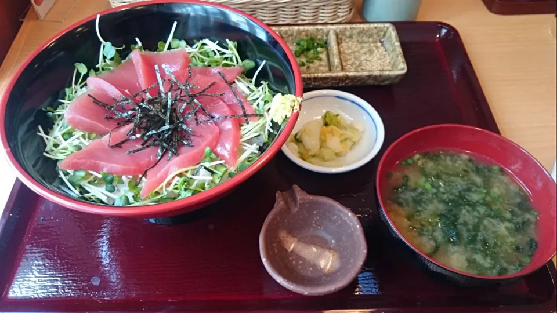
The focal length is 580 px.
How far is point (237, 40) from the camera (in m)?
0.486
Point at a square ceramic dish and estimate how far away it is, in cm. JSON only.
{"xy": [351, 54], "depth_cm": 57.9}
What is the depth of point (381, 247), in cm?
43.9
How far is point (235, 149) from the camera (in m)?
0.434
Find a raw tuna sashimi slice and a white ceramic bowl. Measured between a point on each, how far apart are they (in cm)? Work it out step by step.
Raw tuna sashimi slice: at (112, 156), depth ≈ 42.4 cm
White ceramic bowl: at (349, 114), depth ≈ 53.2 cm
Gap across the image ≈ 19.1 cm
Depth gap = 53.2 - 42.4 = 10.8 cm
Total distance = √(gap across the image² + depth gap²) = √(19.1² + 10.8²) = 21.9 cm
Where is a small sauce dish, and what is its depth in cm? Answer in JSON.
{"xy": [311, 244], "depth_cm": 43.6}
